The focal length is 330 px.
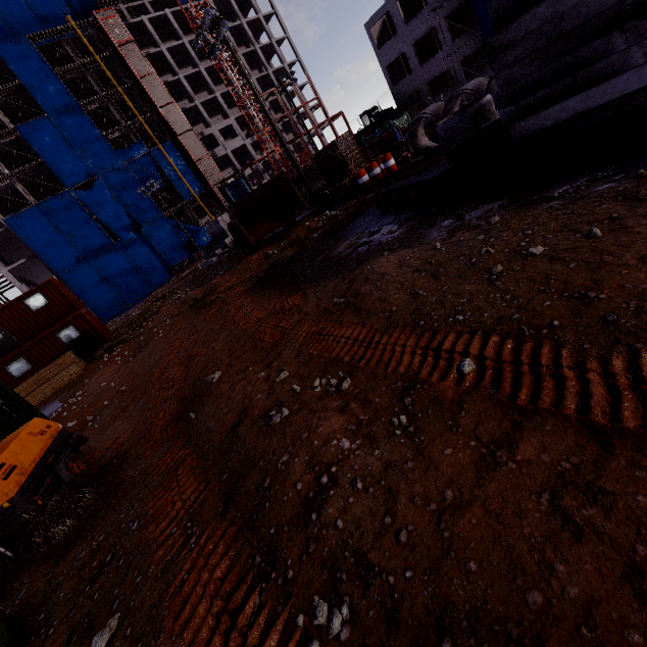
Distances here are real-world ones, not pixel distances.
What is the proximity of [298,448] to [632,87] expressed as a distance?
7315 millimetres

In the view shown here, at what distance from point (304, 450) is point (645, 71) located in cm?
734

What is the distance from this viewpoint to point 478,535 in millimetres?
1922

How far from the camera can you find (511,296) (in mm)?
3563

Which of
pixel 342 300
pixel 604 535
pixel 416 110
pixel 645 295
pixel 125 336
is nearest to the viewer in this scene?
pixel 604 535

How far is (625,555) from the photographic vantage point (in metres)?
1.56

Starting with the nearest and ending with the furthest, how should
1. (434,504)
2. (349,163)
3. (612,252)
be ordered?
(434,504), (612,252), (349,163)

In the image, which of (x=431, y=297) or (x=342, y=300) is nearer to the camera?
(x=431, y=297)

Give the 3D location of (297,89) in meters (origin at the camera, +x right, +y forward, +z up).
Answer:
(-4.96, 62.45, 44.65)

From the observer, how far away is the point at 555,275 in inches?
138

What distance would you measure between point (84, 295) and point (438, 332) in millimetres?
52497

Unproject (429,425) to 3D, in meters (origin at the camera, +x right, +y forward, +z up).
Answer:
(0.88, 2.72, -0.85)

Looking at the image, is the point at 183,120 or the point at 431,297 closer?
the point at 431,297

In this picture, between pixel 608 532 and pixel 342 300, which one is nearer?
pixel 608 532

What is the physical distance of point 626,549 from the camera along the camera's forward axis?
1.58 m

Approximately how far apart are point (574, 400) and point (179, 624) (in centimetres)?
325

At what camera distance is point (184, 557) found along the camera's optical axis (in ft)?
9.33

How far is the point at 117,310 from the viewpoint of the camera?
4616 cm

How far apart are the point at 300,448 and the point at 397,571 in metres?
1.24

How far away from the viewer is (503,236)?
4.68m

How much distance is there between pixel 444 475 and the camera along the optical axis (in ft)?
7.54

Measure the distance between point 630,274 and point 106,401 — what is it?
11.6 m

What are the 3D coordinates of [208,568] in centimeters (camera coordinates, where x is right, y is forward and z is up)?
(-92, 260, -196)
